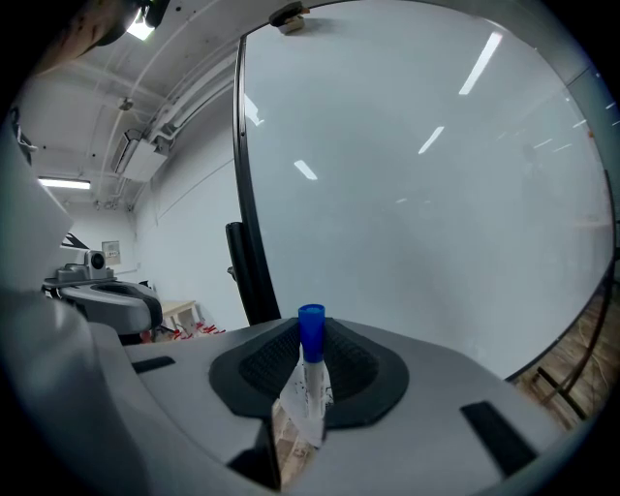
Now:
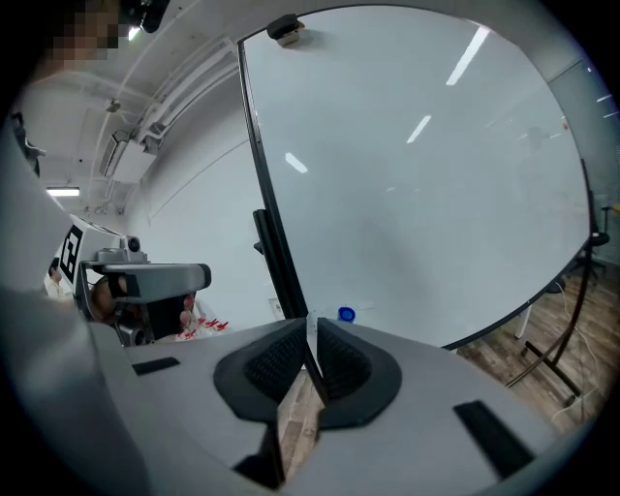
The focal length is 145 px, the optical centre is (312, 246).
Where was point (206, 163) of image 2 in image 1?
[215, 167]
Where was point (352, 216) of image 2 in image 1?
[363, 240]
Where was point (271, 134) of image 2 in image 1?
[258, 124]
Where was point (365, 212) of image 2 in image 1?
[385, 235]
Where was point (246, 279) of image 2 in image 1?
hidden
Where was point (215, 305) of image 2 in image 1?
[215, 312]
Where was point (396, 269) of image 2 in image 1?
[422, 320]
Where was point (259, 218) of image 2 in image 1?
[232, 233]
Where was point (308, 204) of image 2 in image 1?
[298, 219]
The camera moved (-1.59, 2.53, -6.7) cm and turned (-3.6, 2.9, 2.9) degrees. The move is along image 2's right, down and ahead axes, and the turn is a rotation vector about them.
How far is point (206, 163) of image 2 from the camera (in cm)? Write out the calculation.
Same point in image 1: (215, 167)
Lens distortion: too large to triangulate
Estimated depth ≈ 132.1 cm
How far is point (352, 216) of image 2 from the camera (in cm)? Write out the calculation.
Same point in image 1: (363, 240)
Lens distortion: small
With the camera's turn undone = (363, 240) rotated by (3.6, -2.9, -2.9) degrees = (355, 229)
Shift in y = 229 − 216 = 13 px
Pixels from centre = 229 − 246 = -17 px
Depth = (focal length × move down − pixels from centre × move ahead) / shift = (145 × 2.53 − (-17) × (-6.7)) / 13 = (366.85 − 113.9) / 13 = 252.95 / 13 = 19.5 cm
